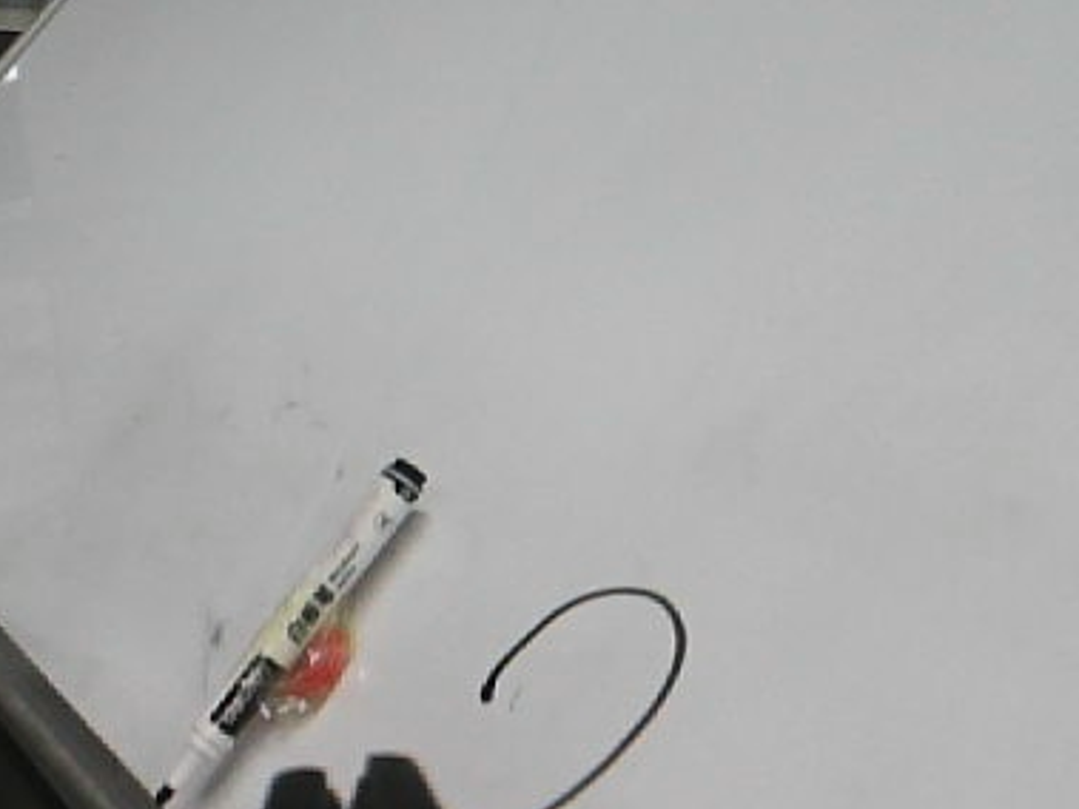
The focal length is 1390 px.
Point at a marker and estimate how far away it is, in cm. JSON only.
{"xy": [385, 514], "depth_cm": 45.6}
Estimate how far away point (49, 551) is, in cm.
59.0
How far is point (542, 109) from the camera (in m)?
0.554
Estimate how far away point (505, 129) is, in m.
0.561
